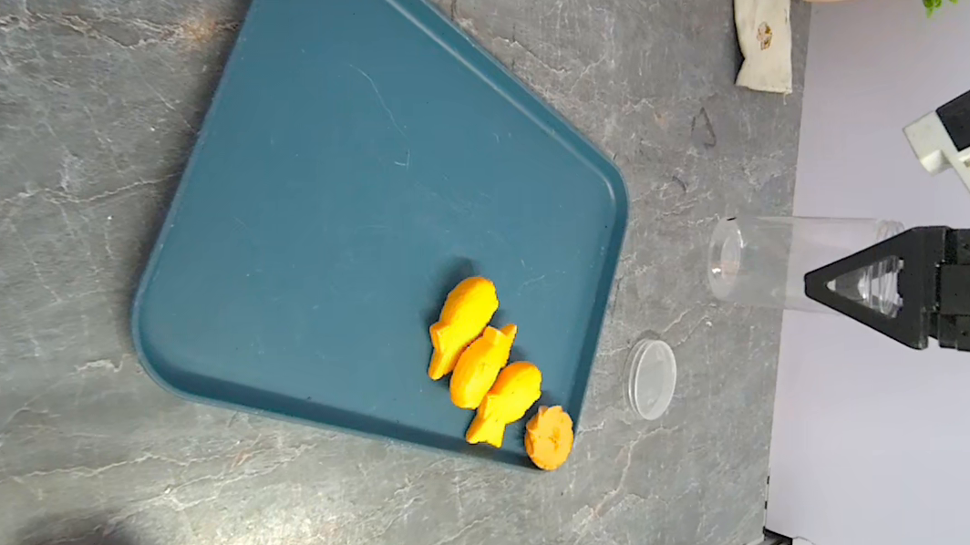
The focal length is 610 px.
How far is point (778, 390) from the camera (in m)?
0.795
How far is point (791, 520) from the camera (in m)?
0.783
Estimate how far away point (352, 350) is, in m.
0.327
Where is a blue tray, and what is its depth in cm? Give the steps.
Position in the image: (380, 174)
Endpoints: (329, 425), (480, 47)
Span in the image = √((480 - 329)² + (425 - 47)²) = 407 px
True span ≈ 21.9 cm
Distance = focal length × true span / span in the image = 610 × 21.9 / 407 = 32.8 cm
